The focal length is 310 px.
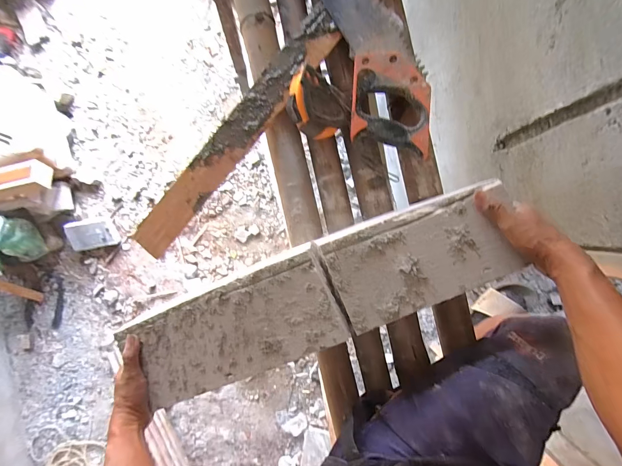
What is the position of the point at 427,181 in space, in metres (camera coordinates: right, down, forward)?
(0.178, -0.079, 0.483)

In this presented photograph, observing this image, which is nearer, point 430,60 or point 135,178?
point 430,60

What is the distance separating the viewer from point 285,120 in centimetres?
49.0

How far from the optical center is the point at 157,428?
213.2 cm

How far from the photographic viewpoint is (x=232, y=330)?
44.5 centimetres

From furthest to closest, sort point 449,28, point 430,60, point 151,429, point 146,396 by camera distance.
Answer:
1. point 151,429
2. point 430,60
3. point 449,28
4. point 146,396

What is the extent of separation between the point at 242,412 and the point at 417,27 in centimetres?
255.1

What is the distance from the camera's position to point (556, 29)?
568 mm

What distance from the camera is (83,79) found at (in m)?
2.260

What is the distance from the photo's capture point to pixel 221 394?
234.5 cm

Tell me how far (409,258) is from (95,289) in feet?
8.627

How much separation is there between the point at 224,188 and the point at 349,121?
6.322 feet

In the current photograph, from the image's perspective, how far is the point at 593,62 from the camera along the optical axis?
0.512m

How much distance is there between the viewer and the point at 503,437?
393 mm

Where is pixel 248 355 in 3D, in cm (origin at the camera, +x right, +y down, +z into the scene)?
(-8.8, 17.3, 44.4)

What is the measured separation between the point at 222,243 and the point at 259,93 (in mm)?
1924

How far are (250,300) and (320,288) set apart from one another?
101 millimetres

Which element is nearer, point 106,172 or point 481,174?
point 481,174

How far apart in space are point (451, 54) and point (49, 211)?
255.2 centimetres

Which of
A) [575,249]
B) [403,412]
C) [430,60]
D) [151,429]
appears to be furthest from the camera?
[151,429]

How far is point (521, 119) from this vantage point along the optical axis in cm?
71.4

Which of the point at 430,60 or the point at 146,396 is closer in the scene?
the point at 146,396

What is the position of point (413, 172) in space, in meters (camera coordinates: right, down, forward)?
(0.159, -0.095, 0.489)
